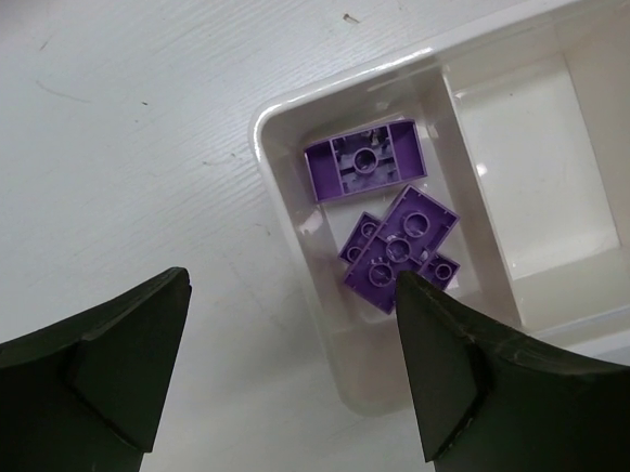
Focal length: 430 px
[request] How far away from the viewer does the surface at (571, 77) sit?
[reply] roughly 246 mm
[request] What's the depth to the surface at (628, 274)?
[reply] roughly 222 mm
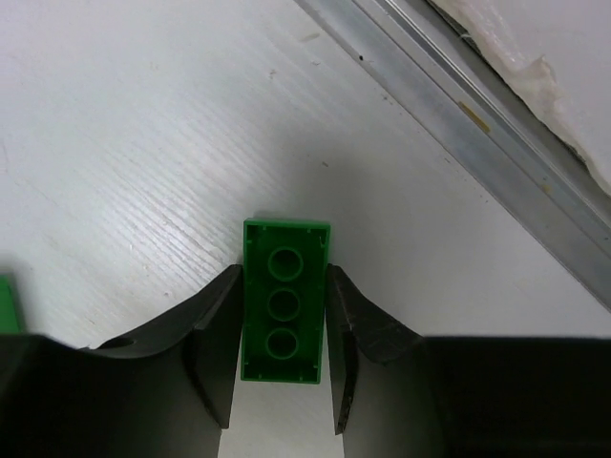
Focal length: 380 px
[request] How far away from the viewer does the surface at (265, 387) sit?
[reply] roughly 161 mm
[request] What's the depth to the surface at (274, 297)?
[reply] roughly 142 mm
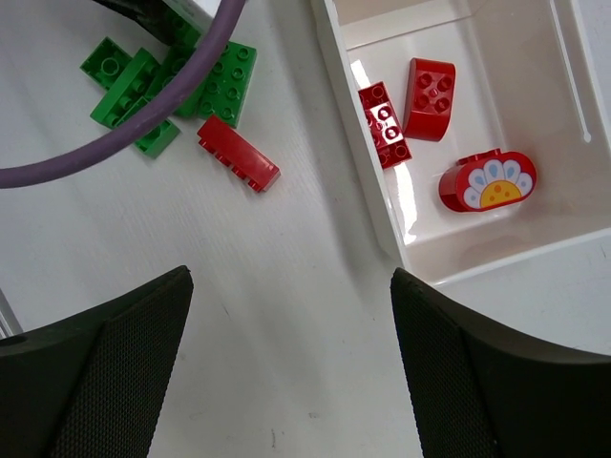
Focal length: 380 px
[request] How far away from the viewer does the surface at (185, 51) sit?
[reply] roughly 280 mm
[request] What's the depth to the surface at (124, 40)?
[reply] roughly 297 mm
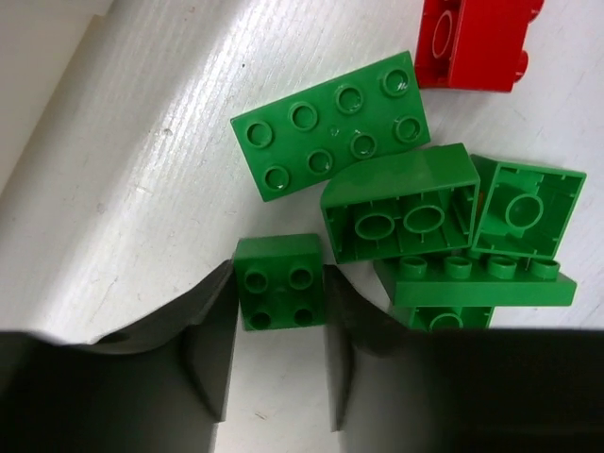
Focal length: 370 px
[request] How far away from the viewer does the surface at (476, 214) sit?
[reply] roughly 126 mm
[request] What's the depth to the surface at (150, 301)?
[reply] roughly 156 mm
